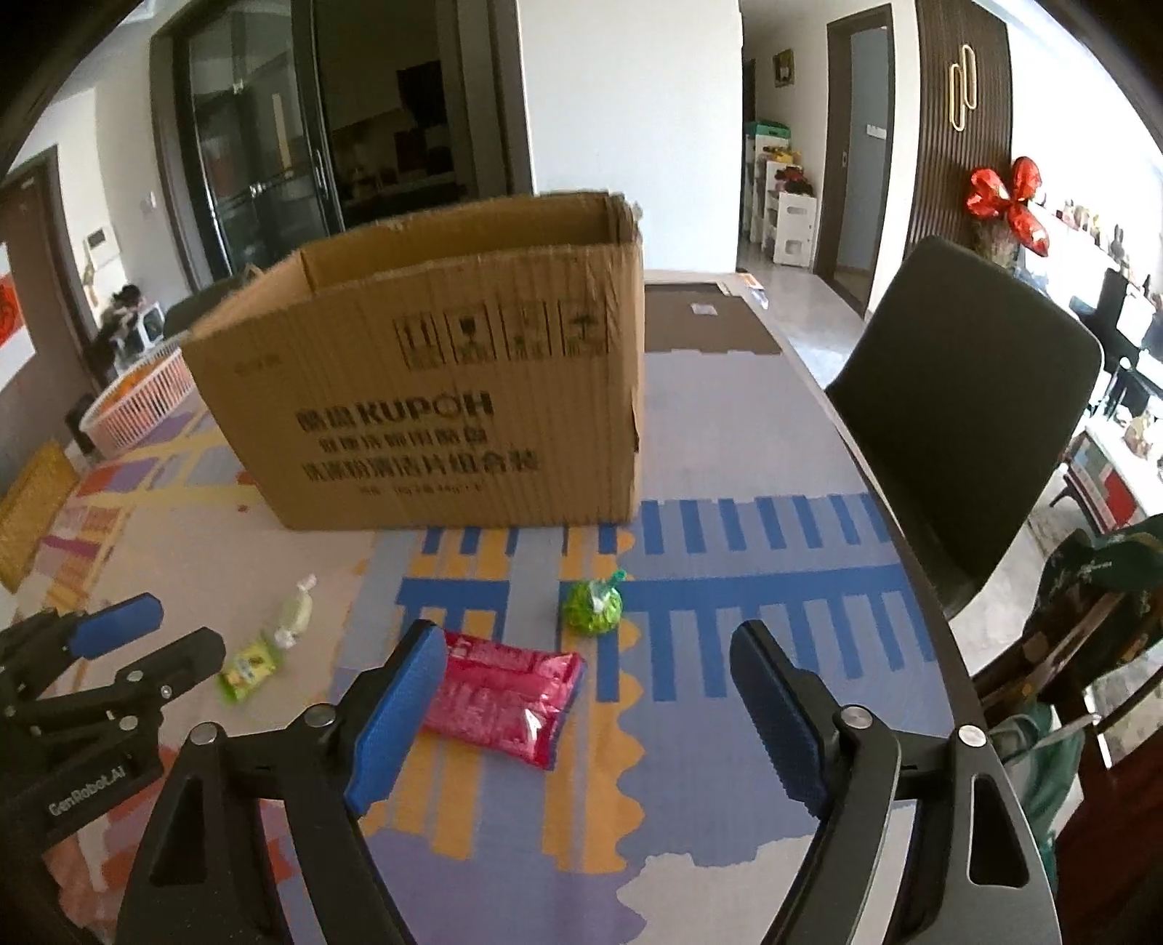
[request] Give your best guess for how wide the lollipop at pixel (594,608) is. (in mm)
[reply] about 28 millimeters
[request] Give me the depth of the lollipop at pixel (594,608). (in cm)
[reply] about 18.5 centimeters
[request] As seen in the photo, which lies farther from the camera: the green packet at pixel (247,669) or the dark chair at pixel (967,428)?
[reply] the dark chair
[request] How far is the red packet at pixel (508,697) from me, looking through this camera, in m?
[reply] about 0.164 meters
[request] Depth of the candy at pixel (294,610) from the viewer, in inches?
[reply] about 8.2 inches
